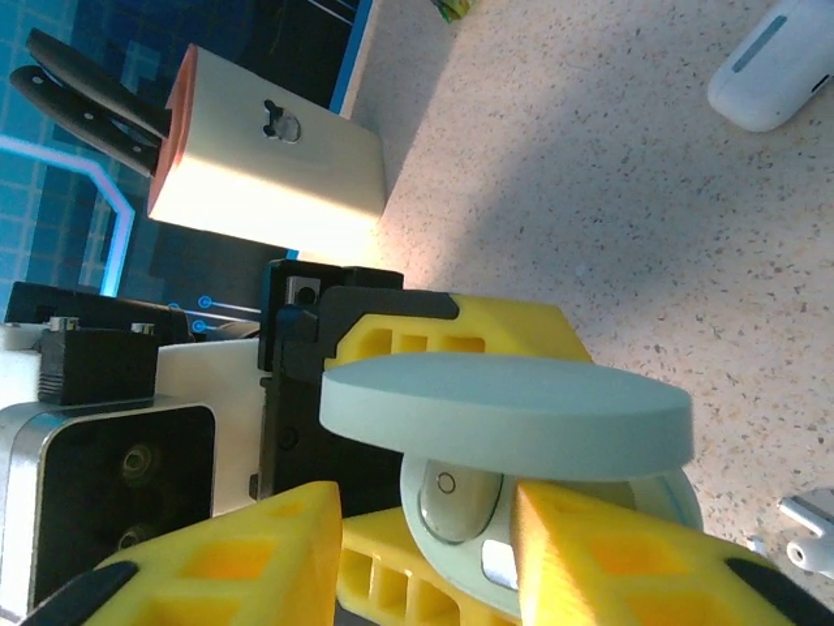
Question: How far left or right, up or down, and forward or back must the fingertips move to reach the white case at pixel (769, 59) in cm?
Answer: right 15.9 cm, up 7.6 cm, forward 19.4 cm

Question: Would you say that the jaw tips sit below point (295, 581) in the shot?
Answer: no

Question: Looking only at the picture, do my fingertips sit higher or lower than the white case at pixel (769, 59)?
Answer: lower

